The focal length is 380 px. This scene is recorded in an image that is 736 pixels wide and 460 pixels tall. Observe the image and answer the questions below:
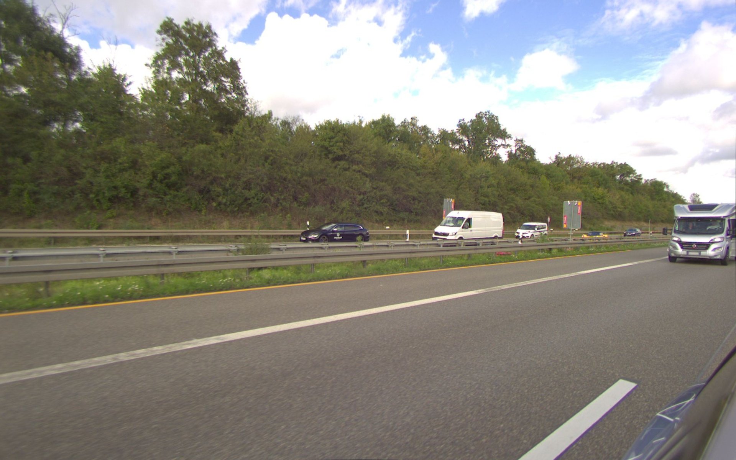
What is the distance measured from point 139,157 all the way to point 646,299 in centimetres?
2576

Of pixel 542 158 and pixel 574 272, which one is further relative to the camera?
pixel 542 158

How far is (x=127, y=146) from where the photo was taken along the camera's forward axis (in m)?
22.6

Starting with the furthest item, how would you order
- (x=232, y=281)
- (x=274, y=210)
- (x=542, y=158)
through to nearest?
(x=542, y=158), (x=274, y=210), (x=232, y=281)

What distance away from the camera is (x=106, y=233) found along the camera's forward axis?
1891 cm

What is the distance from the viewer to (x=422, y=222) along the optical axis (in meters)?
38.4

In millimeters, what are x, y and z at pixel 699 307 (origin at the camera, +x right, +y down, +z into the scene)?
(6368, 1486, 7210)

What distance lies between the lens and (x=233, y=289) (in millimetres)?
8810

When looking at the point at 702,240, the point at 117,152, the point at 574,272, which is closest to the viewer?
the point at 574,272

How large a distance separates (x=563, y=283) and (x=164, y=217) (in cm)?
2175

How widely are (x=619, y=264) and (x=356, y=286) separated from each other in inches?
482

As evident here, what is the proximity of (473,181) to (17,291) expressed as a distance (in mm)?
48441

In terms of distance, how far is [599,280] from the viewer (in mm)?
10589

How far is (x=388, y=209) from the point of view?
35427 millimetres

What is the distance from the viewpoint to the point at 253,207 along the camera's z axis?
1047 inches

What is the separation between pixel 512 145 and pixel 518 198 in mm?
28971

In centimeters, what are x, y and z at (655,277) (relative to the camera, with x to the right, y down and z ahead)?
(882, 150, 1149)

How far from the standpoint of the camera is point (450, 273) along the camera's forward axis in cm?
1207

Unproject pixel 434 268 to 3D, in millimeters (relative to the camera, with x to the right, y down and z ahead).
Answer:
(2547, 1470, 13639)

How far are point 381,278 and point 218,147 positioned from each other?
23.3 meters

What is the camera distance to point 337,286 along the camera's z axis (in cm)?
922

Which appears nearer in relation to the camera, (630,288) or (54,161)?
(630,288)

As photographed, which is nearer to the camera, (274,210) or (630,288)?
(630,288)
